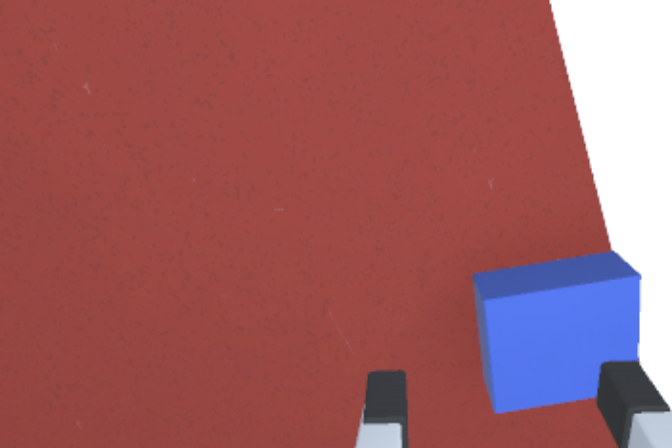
side-to-side offset of the box seen at 556,328 from fingertips
Use centimeters. Roughly is fine. Just the number. Count right as positive.
=> 5
how much further does the gripper need to advance to be level with the box seen at 556,328
Use centimeters. Roughly is fine. Just the number.
=> 11
Please say if the spot at 73,425 is on the left or right of the tool.
=> left
How far in front of the tool tip does the spot at 439,142 sit along the approach axis, ignoring sideways offset? Use centimeters. Roughly is fine. Just the number.
=> 15
depth from camera for the spot at 412,355
Use centimeters. Roughly is fine. Just the number.
=> 31
Tell me if the spot at 412,355 is further right than the fingers. True or false?
=> False
if the hand moves 6.2 cm straight ahead, does it still fall short of the spot at 73,425
True or false?
=> True
